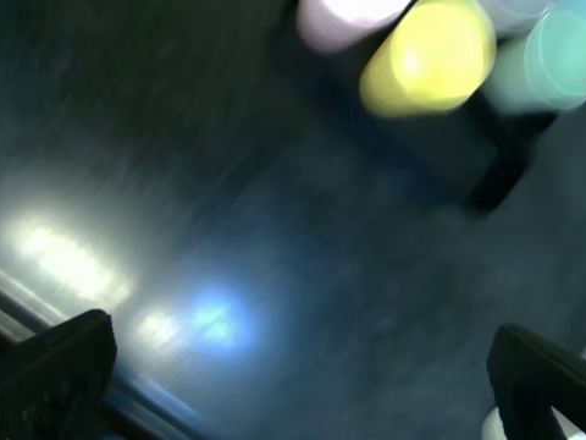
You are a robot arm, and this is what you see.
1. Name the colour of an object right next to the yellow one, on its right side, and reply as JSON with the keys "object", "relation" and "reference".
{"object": "teal cup-like object", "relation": "next to", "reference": "yellow cup-like object"}
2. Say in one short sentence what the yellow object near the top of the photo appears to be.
It appears to be a yellow cup, though it is blurry.
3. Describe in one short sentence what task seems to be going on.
A gripper seems to be moving over a dark surface near some colourful cups, perhaps to pick one up.
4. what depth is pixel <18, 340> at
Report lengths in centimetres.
29.6 centimeters
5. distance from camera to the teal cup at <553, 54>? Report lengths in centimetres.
33.7 centimeters
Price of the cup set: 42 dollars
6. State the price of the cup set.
42 dollars
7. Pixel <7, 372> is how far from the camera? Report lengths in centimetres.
6.8 centimeters
